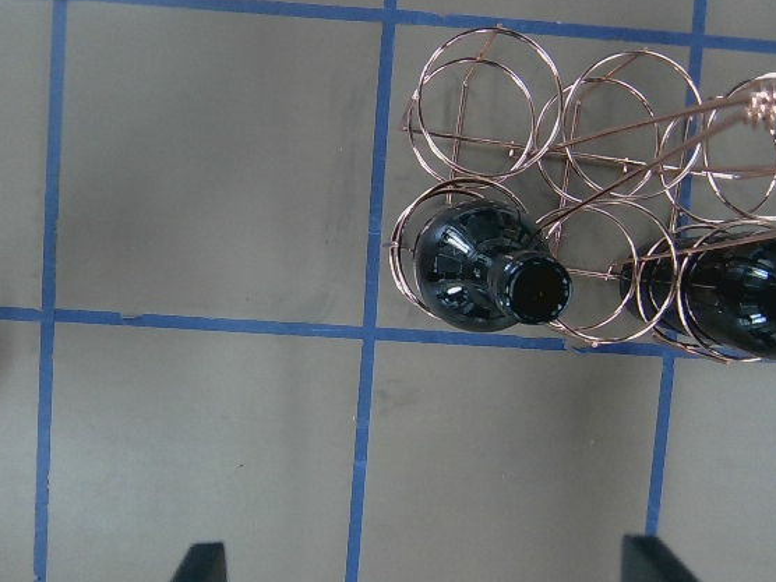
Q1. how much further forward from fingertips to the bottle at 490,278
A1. 11.6cm

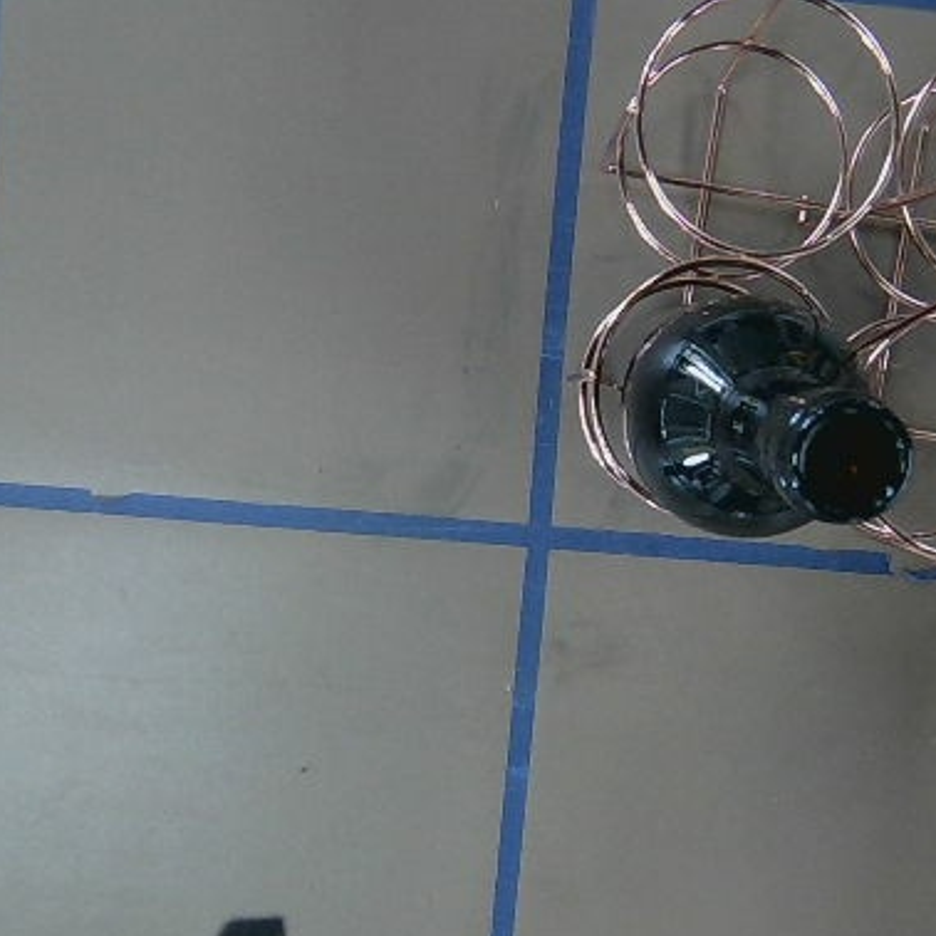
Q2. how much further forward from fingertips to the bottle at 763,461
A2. 10.5cm

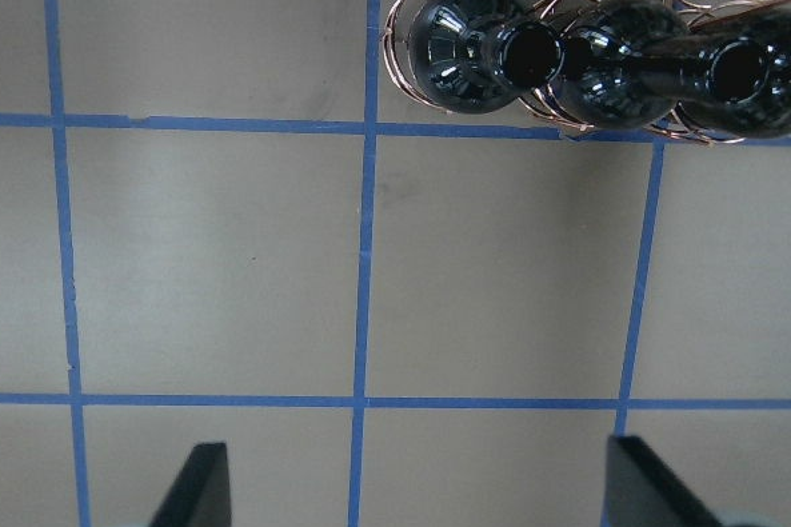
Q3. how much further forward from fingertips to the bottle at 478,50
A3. 15.3cm

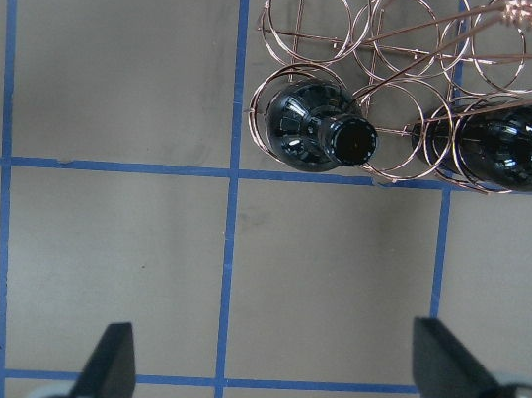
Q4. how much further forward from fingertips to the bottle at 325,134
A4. 10.3cm

